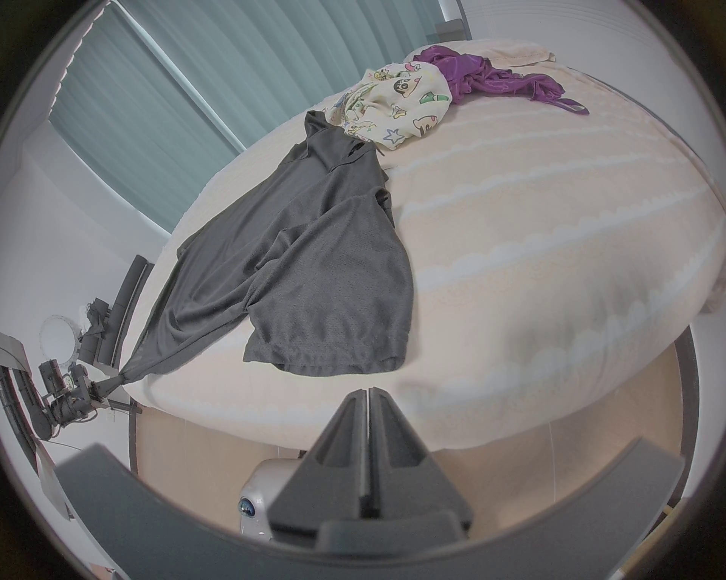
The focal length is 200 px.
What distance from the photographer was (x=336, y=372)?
129 millimetres

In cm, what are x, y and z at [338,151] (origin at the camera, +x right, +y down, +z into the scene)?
(-3.7, -21.9, 26.8)

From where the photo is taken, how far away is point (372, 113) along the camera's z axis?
24.9cm

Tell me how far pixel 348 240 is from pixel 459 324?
11.3cm

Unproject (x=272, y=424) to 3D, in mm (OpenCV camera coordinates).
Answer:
(-76, 113, 137)

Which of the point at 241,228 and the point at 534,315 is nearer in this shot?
the point at 534,315

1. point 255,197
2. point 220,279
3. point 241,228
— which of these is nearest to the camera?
point 220,279

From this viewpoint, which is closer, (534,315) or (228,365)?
(534,315)

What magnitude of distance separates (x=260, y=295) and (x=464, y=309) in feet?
0.604

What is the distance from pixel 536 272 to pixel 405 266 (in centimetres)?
9.4

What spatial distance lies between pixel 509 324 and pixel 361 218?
140 millimetres

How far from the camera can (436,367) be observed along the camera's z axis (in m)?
0.110

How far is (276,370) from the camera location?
15.0cm

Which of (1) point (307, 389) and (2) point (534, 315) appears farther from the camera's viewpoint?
(1) point (307, 389)

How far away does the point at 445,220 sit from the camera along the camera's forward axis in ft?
0.498

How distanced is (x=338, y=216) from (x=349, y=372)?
0.431 ft

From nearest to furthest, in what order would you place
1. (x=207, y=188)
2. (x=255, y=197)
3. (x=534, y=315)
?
(x=534, y=315)
(x=255, y=197)
(x=207, y=188)

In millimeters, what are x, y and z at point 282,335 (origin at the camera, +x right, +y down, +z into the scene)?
(-68, 38, 158)

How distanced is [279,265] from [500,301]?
18.3cm

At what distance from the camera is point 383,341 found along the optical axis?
0.409 ft

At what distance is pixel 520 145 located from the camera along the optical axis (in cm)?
15.6

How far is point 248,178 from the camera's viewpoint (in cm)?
48.9

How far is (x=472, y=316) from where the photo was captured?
11.3cm
